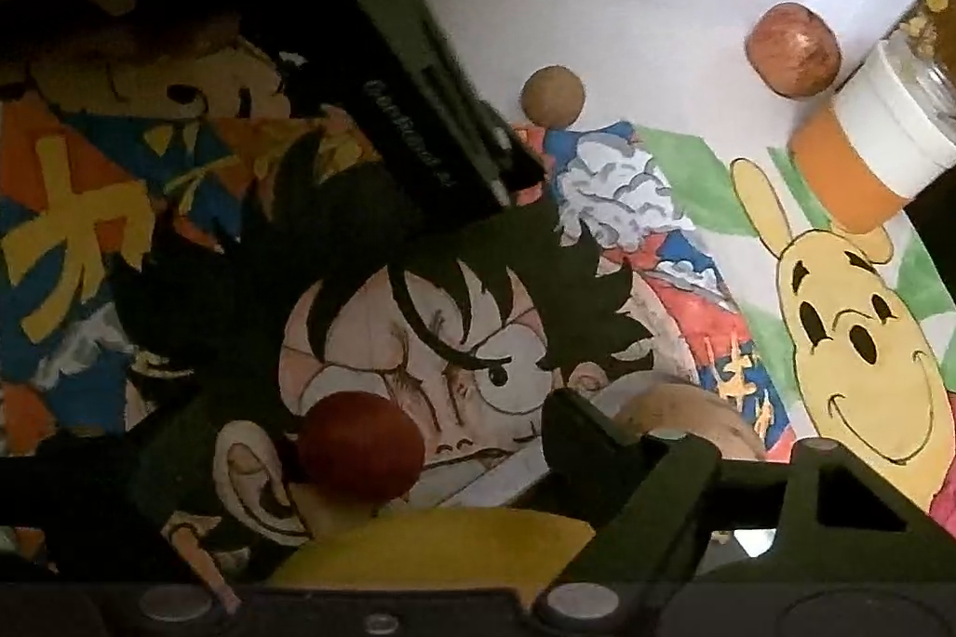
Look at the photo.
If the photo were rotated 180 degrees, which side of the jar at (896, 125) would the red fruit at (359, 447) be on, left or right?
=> right
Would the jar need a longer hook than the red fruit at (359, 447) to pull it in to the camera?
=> yes
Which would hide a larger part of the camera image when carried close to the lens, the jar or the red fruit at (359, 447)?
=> the jar
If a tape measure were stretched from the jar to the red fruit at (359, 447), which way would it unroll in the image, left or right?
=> left
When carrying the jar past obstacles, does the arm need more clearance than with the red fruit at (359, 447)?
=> yes
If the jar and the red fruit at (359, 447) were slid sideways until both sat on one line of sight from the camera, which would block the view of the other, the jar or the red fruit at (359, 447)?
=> the red fruit
